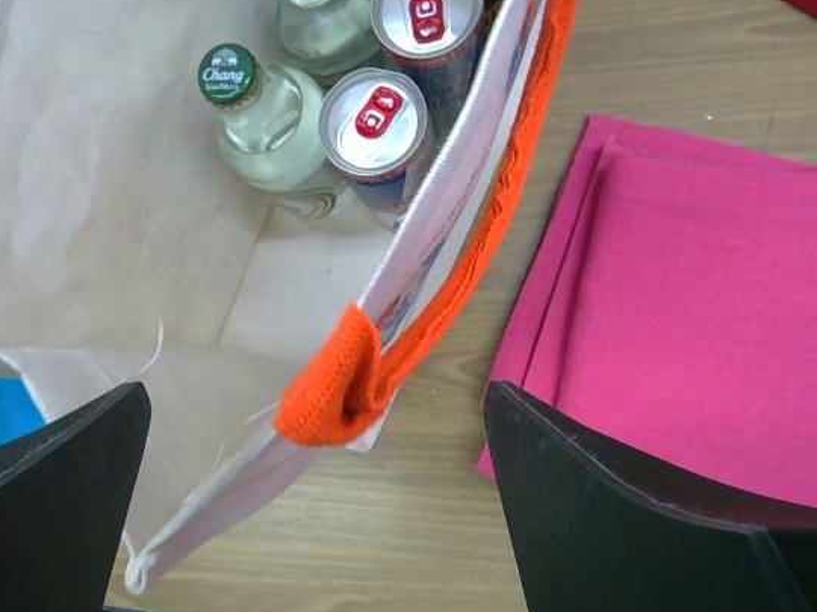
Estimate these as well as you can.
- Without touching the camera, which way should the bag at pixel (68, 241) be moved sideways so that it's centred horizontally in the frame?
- Right
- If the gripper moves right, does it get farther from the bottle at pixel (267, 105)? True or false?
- True
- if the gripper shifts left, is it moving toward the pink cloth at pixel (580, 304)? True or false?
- False
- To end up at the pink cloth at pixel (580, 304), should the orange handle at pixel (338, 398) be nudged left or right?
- Right
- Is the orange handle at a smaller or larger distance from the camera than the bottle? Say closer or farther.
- Closer
